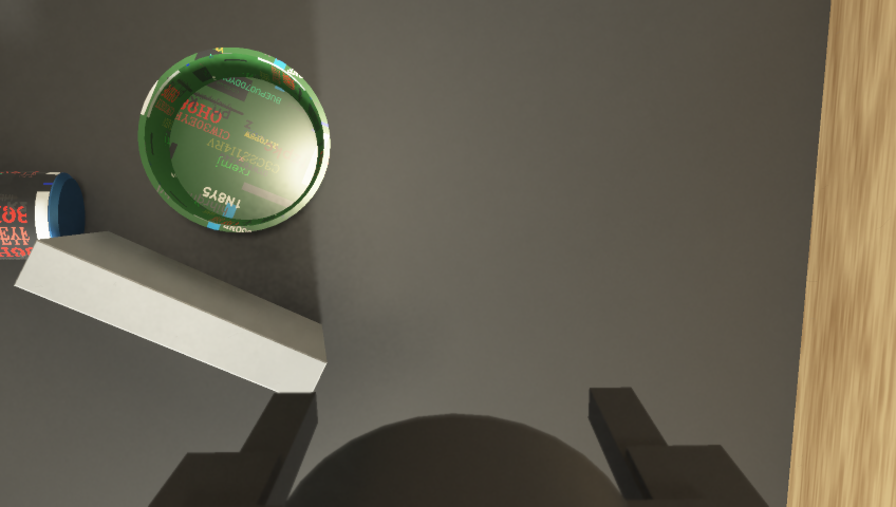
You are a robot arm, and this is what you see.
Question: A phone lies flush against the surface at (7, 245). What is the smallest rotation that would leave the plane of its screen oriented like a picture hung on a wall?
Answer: 49 degrees

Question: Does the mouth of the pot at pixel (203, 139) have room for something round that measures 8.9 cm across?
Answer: yes

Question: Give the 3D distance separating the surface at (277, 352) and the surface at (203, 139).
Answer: 21.4 cm

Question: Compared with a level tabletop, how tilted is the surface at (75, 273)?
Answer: 0 degrees

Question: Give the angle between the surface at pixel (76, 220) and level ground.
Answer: 90 degrees

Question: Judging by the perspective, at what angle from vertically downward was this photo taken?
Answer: 13 degrees

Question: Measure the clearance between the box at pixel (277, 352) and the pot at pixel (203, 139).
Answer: 4.2 cm

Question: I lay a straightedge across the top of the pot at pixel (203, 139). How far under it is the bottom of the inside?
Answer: 6.6 cm

